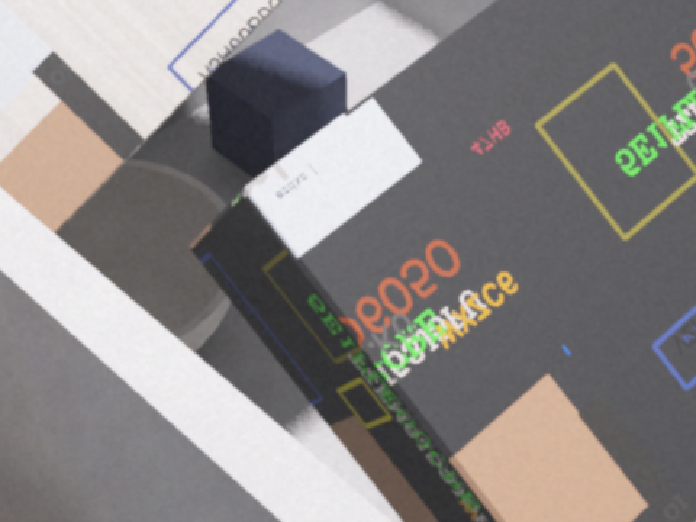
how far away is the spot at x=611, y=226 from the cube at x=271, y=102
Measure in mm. 304
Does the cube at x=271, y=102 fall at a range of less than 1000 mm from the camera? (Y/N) Y
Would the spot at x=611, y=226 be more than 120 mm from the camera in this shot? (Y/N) Y
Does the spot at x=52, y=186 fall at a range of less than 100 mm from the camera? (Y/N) N
